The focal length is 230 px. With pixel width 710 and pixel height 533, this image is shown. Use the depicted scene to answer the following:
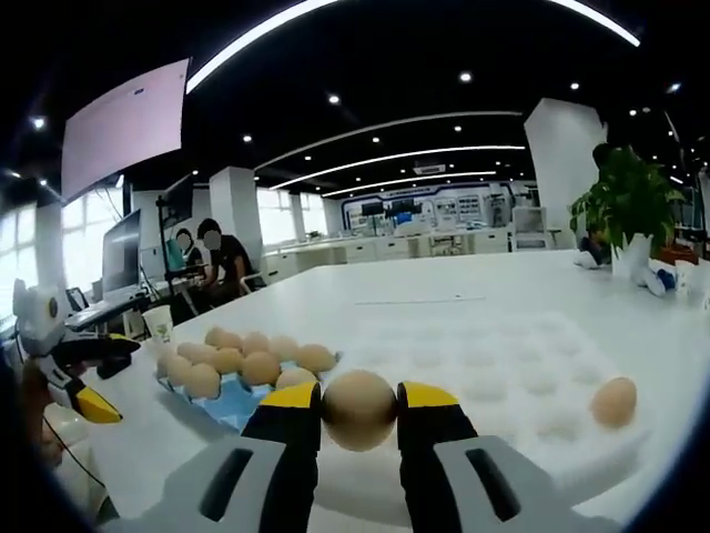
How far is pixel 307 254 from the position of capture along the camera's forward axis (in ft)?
11.260

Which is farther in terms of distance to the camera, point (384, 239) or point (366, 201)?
point (366, 201)

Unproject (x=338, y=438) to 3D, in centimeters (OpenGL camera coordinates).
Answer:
(-1.0, -7.8, -9.3)

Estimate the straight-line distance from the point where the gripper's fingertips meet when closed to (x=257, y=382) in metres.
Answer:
0.136

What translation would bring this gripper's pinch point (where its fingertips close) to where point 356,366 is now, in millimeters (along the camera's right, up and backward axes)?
(-14, -43, -111)

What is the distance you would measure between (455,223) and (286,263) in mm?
2542

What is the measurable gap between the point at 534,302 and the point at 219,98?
345.9 cm

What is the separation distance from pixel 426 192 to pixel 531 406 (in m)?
6.042

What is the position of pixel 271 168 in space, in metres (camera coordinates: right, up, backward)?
(-2.043, 2.503, -4.800)

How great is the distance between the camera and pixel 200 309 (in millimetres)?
1839

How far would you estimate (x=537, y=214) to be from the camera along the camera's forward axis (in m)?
2.196

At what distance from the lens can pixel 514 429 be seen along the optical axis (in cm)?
12.9

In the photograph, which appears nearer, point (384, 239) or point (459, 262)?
point (459, 262)

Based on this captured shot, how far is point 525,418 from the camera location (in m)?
0.135

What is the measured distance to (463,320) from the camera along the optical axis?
361 mm

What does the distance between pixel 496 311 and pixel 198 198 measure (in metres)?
5.716

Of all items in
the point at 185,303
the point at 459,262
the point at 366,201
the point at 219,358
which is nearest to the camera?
the point at 219,358

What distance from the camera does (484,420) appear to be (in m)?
0.151

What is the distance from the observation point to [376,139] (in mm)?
4112

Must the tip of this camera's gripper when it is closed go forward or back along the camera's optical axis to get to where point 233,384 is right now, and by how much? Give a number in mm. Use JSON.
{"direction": "forward", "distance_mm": 65}

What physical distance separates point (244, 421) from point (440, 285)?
536mm

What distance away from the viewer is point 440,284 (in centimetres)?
58.8

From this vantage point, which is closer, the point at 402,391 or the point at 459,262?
the point at 402,391

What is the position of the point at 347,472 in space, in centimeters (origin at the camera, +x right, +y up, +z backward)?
(-0.8, -14.4, -12.7)

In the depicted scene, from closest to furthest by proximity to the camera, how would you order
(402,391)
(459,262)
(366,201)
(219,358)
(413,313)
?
(402,391)
(219,358)
(413,313)
(459,262)
(366,201)

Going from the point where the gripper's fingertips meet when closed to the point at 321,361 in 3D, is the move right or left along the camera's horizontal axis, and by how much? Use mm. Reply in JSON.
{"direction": "left", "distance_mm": 49}

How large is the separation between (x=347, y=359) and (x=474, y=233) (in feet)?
8.711
